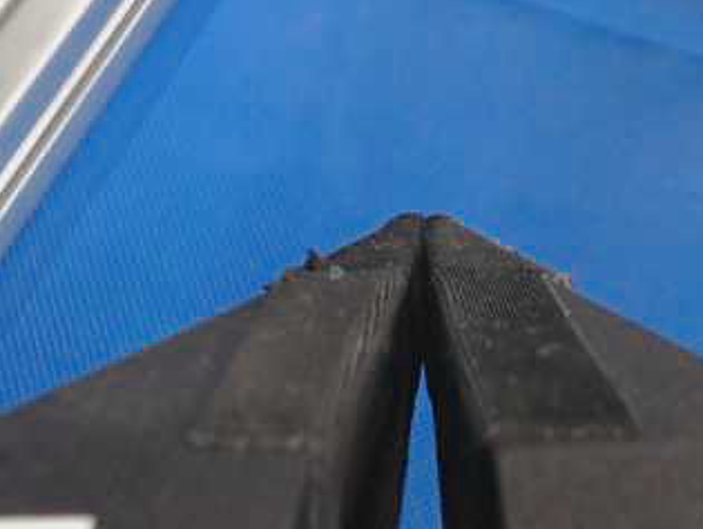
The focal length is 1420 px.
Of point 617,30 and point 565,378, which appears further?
point 617,30

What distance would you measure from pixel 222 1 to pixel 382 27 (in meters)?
0.03

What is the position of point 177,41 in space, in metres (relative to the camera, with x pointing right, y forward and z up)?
(-0.035, 0.284, 0.045)

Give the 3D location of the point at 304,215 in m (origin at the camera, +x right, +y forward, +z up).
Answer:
(-0.009, 0.262, 0.009)

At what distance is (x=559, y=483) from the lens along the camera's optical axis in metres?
0.07

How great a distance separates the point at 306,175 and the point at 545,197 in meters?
0.04

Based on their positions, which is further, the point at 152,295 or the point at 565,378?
the point at 152,295

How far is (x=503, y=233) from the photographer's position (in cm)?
26.0

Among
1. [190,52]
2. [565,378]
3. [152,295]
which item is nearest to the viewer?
[565,378]

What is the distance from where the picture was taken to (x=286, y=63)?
0.28 meters

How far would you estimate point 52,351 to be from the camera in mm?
245

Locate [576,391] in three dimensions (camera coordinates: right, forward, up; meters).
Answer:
(0.014, 0.086, -0.008)

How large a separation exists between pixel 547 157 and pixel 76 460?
203mm

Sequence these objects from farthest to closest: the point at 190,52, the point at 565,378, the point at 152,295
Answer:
the point at 190,52, the point at 152,295, the point at 565,378

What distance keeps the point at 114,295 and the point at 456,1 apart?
96 mm

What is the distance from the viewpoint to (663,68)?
282 millimetres

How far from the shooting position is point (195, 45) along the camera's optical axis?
0.28m

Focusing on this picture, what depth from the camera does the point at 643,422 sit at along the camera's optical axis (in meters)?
0.08

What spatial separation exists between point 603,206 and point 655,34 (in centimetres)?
4.6

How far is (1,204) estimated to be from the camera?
251 millimetres

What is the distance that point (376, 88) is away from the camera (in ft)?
0.91

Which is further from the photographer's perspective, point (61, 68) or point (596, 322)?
point (61, 68)
